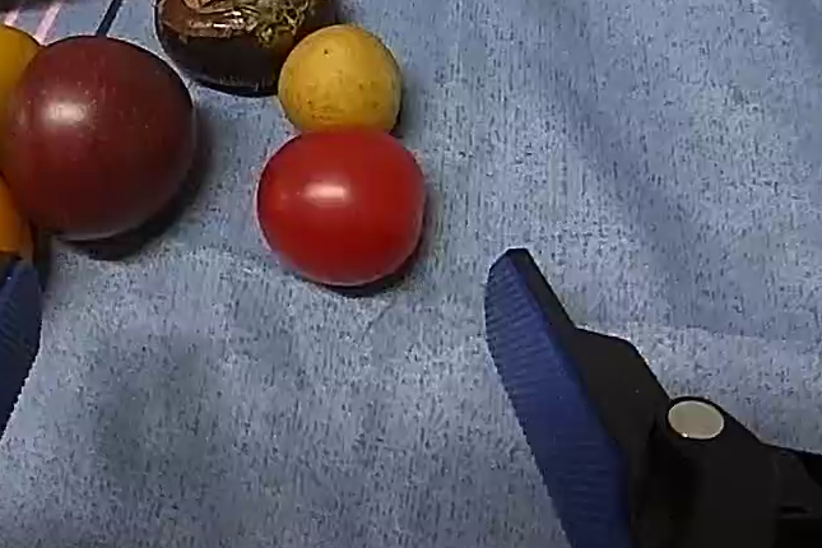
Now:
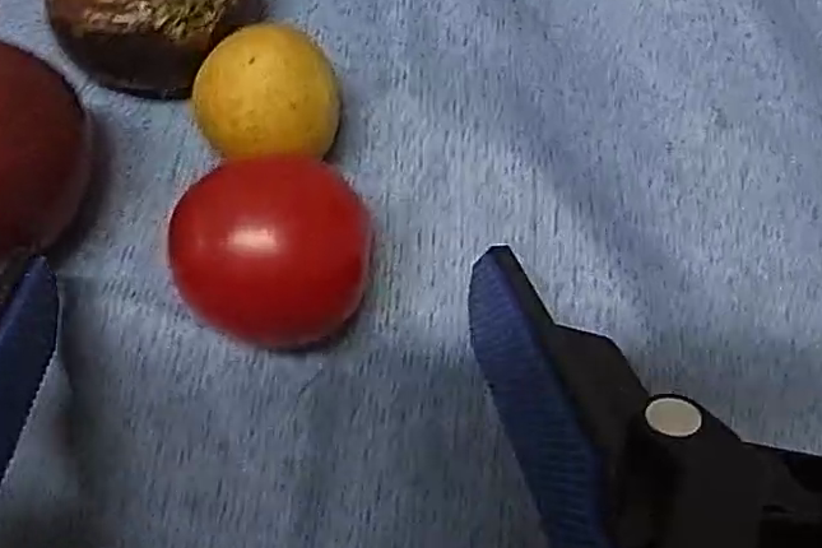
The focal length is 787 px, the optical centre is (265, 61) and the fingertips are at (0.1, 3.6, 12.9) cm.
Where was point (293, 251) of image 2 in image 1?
[362, 203]
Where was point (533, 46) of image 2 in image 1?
[570, 40]
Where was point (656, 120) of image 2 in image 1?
[680, 98]
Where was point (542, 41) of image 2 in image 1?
[578, 36]
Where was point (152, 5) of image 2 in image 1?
[244, 14]
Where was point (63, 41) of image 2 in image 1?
[171, 47]
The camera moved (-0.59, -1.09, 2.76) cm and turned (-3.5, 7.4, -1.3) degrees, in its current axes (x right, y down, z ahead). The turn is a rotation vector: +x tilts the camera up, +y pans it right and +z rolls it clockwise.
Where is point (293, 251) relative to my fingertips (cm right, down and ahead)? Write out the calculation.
Match in image 1: (362, 203)
Lens distortion: small
Without the rotation = (362, 203) rotated by (3.5, -7.4, 1.3) degrees = (257, 154)
Disparity in y = 154 - 251 = -97 px
Pixels from centre = 154 - 61 = 93 px
Depth = (focal length * move down - pixels from centre * move ahead) / disparity = (787 * (-1.09) - 93 * 2.76) / (-97) = (-857.83 - 256.68) / (-97) = -1114.51 / (-97) = 11.5 cm
Right of the camera = (x - centre x) * depth / focal length = (293 - 265) * 11.5 / 787 = 0.4 cm
Down from the camera = (y - centre y) * depth / focal length = (251 - 61) * 11.5 / 787 = 2.8 cm
Offset = (right, down, depth) - fingertips = (0.4, 2.8, 11.5) - (0.1, 3.6, 12.9) = (0.3, -0.8, -1.4) cm
Between the fingers? maybe
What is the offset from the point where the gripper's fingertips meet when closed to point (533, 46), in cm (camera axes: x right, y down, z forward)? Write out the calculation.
Match in image 1: (570, 40)
Lens distortion: too large to triangulate
Depth by eye: about 14.8 cm
Right of the camera: about 5.2 cm
Down from the camera: about -0.3 cm
Offset = (right, down, depth) - fingertips = (5.2, -0.3, 14.8) - (0.1, 3.6, 12.9) = (5.1, -3.9, 1.9) cm
Between the fingers? no
